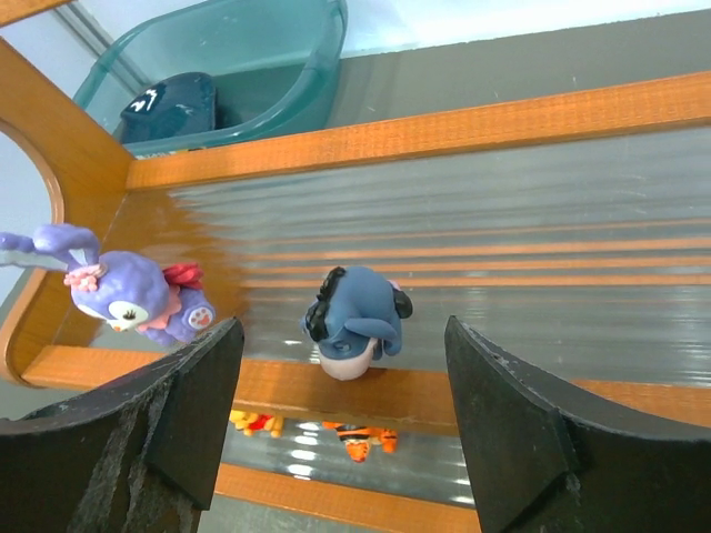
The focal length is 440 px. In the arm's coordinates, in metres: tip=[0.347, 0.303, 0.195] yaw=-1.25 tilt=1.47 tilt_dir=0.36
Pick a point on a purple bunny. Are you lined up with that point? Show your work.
Purple bunny: pixel (119, 288)
Spot straight below the gripper: (344, 329)
Offset right in the picture ≈ -0.081 m
Offset up in the picture ≈ 0.019 m
Picture right, in the arm's axes = (cos(yaw), sin(yaw)) = (cos(-1.25), sin(-1.25)) = (0.315, -0.949)
Picture up, in the arm's axes = (-sin(yaw), cos(yaw)) = (0.949, 0.315)
Move = offset right * picture right + offset up * picture up = -0.081 * (0.315, -0.949) + 0.019 * (0.949, 0.315) = (-0.007, 0.083) m
Target = tip + move = (0.347, 0.303) + (-0.007, 0.083) = (0.340, 0.386) m
Distance to move = sqrt((-0.007)^2 + 0.083^2) = 0.083 m
Lined up (within 0.02 m)? 0.083 >= 0.02, so no
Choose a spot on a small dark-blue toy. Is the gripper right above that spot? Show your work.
Small dark-blue toy: pixel (353, 317)
Spot straight below the gripper: (344, 329)
Offset right in the picture ≈ 0.007 m
Offset up in the picture ≈ -0.001 m
Picture right, in the arm's axes = (cos(yaw), sin(yaw)) = (cos(-1.25), sin(-1.25)) = (0.315, -0.949)
Picture up, in the arm's axes = (-sin(yaw), cos(yaw)) = (0.949, 0.315)
Move = offset right * picture right + offset up * picture up = 0.007 * (0.315, -0.949) + (-0.001) * (0.949, 0.315) = (0.001, -0.007) m
Target = tip + move = (0.347, 0.303) + (0.001, -0.007) = (0.348, 0.296) m
Distance to move = sqrt(0.001^2 + (-0.007)^2) = 0.007 m
Lined up (within 0.02 m)? 0.007 < 0.02, so yes
